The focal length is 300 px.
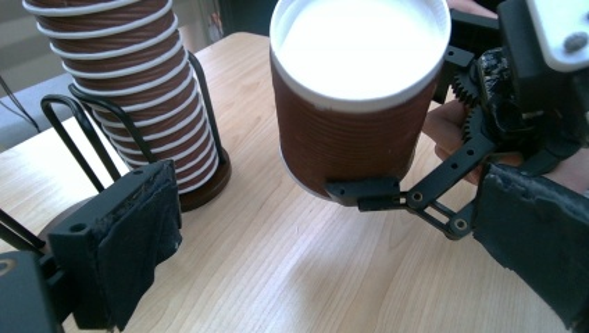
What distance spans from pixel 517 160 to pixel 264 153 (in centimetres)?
26.0

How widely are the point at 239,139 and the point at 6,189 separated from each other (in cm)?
26.6

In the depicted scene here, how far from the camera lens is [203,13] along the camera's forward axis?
1.78 metres

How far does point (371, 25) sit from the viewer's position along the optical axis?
0.12 m

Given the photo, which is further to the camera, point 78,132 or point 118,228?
point 78,132

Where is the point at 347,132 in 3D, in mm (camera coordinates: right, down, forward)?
(22, -14, 125)

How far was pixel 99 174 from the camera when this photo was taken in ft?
1.15

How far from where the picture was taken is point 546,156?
0.430 feet

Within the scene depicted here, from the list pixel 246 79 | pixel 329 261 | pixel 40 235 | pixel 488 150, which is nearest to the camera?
pixel 488 150

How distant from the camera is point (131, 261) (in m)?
0.07

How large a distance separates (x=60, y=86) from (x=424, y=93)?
2154mm

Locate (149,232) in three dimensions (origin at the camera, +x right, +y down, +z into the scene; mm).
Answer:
(-35, 16, 73)

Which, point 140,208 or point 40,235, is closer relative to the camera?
point 140,208

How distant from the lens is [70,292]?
0.06 metres

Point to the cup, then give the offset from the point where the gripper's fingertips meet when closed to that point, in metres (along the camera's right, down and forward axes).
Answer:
(354,125), offset (0.014, -0.024, 0.006)

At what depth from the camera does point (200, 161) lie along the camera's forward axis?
29.1 cm

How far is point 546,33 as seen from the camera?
0.358 ft

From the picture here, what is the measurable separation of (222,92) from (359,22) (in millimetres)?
384
